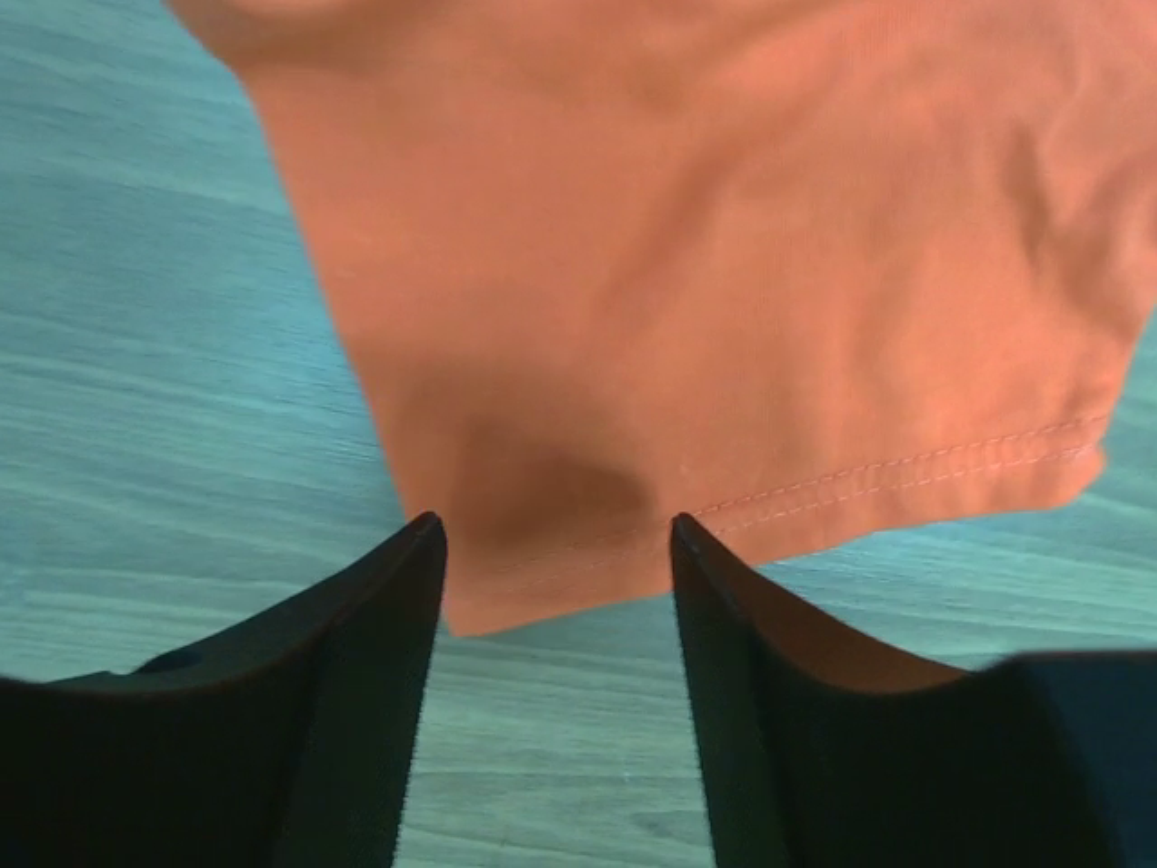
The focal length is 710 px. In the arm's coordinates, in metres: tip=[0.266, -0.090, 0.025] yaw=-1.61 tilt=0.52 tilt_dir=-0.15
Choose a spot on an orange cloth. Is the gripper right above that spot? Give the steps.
Orange cloth: pixel (792, 272)
Spot straight below the gripper: (551, 502)
Offset right in the image: about 0.051 m
Offset up in the image: about 0.051 m
Image right, in the arm's axes = (cos(yaw), sin(yaw)) = (cos(-1.61), sin(-1.61)) = (-0.039, -0.999)
Image up, in the arm's axes = (-sin(yaw), cos(yaw)) = (0.999, -0.039)
Move = offset right * image right + offset up * image up = 0.051 * (-0.039, -0.999) + 0.051 * (0.999, -0.039) = (0.049, -0.053) m
Target = tip + move = (0.266, -0.090) + (0.049, -0.053) = (0.315, -0.143) m
Length of the move = sqrt(0.049^2 + (-0.053)^2) = 0.072 m
Lined up (within 0.02 m)? 0.072 >= 0.02, so no
